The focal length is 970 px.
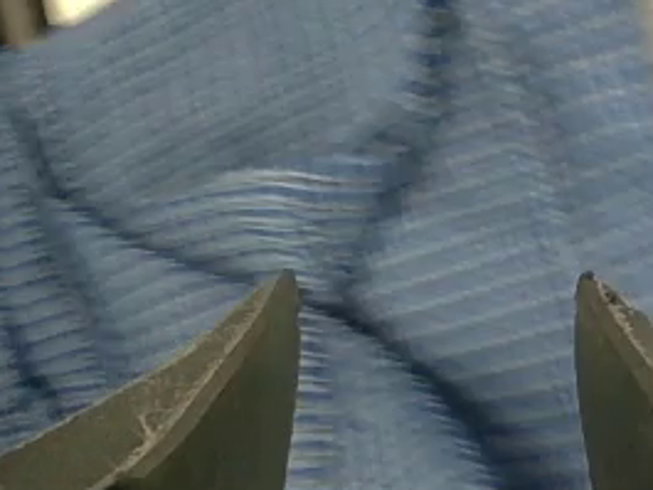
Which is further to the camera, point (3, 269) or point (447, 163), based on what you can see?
point (3, 269)

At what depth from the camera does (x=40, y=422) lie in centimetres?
34.7

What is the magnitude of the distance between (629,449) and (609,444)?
0.041 ft

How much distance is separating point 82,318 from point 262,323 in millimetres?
220

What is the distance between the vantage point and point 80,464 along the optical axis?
0.086m

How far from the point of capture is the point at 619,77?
237mm

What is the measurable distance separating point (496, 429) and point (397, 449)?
0.032 m

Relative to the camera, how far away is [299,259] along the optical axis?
0.291 m

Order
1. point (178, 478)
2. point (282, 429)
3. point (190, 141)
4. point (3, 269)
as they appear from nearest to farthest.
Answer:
point (178, 478) < point (282, 429) < point (190, 141) < point (3, 269)

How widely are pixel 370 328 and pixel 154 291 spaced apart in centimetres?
7.3

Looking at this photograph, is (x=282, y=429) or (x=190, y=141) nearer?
(x=282, y=429)

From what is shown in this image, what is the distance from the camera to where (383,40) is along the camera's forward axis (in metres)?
0.265

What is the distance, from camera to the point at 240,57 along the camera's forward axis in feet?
0.977

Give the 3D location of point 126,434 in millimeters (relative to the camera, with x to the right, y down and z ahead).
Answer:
(-18, 17, 93)

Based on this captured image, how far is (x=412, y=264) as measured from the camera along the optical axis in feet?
0.880

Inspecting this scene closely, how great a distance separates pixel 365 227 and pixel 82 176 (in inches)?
4.41

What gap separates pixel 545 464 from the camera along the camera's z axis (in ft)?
0.833

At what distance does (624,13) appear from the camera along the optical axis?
235mm

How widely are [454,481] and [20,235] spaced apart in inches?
6.75

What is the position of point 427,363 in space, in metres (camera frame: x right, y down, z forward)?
(0.029, 0.033, 0.271)

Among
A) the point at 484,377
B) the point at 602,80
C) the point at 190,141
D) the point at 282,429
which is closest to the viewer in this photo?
the point at 282,429

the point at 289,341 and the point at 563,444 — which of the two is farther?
the point at 563,444

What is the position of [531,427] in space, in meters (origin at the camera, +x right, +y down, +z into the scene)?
(0.054, 0.048, 0.254)
